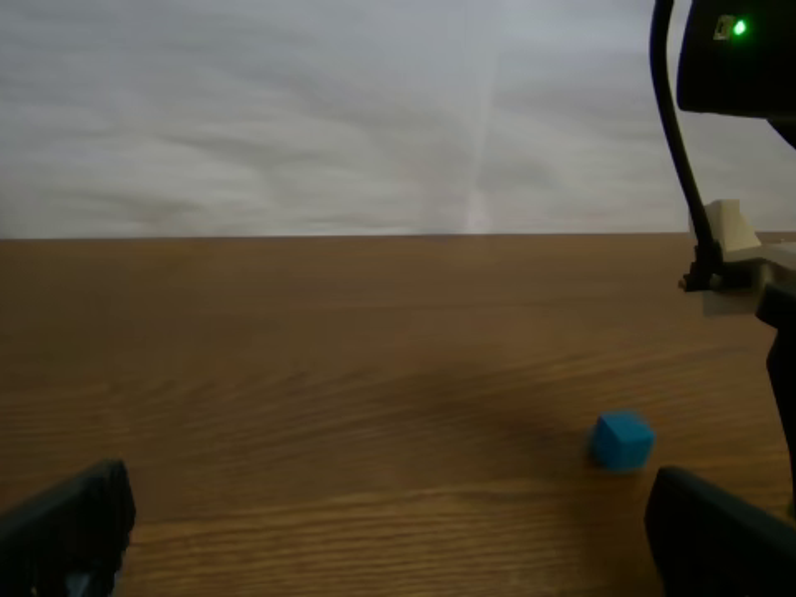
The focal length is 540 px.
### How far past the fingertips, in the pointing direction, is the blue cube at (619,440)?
Something like 19.9 centimeters.

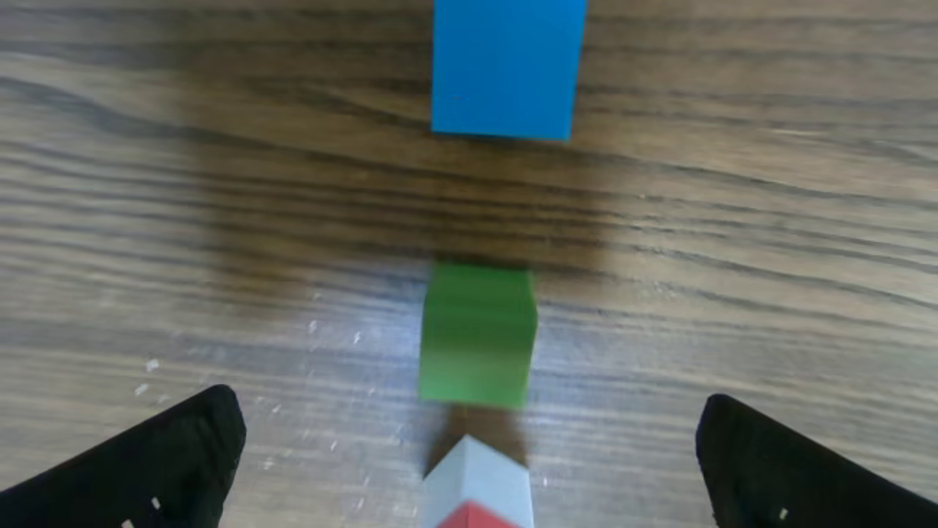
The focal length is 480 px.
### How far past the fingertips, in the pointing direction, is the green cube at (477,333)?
Something like 1.7 centimeters.

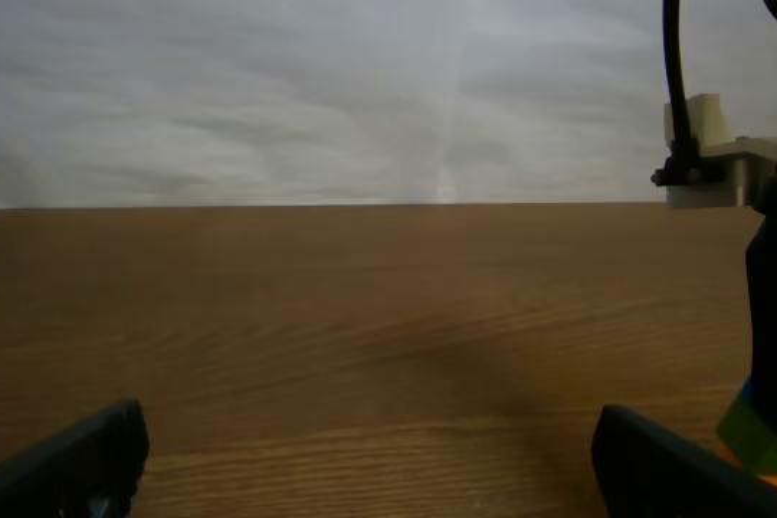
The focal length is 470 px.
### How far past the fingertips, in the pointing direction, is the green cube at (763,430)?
Something like 9.5 centimeters.

